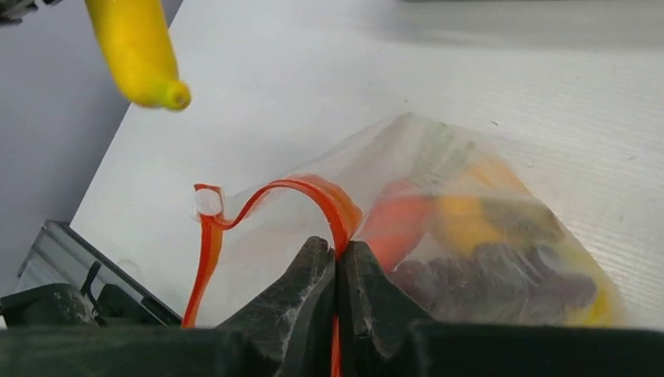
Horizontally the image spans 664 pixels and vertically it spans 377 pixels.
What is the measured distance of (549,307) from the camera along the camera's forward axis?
1.056 ft

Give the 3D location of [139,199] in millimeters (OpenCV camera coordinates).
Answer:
(-248, 14, 624)

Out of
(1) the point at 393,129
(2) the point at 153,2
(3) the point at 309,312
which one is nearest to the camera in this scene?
(3) the point at 309,312

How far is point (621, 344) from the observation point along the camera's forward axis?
3.3 centimetres

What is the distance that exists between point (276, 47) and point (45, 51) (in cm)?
30.7

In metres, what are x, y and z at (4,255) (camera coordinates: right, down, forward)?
(-0.458, 0.094, 0.675)

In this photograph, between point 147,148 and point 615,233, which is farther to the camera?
point 147,148

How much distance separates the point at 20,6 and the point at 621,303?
0.398 m

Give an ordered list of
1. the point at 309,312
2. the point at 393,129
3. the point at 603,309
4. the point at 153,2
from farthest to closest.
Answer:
the point at 393,129, the point at 603,309, the point at 153,2, the point at 309,312

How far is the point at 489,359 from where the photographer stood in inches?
1.28

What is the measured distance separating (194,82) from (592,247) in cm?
50.8

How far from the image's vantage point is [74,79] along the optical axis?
66.3cm

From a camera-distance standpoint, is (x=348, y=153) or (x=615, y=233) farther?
(x=348, y=153)

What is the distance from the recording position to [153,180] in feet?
2.037

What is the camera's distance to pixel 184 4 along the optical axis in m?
0.700

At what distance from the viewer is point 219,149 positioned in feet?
1.887

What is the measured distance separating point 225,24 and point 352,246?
0.578 meters

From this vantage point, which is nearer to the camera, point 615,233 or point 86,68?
point 615,233

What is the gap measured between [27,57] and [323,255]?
64.1cm

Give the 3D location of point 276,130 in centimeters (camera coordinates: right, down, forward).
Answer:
(-6.2, -6.5, 53.8)

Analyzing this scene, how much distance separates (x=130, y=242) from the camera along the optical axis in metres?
0.610

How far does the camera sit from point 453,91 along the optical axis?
440 millimetres

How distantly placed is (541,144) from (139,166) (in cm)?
49.9
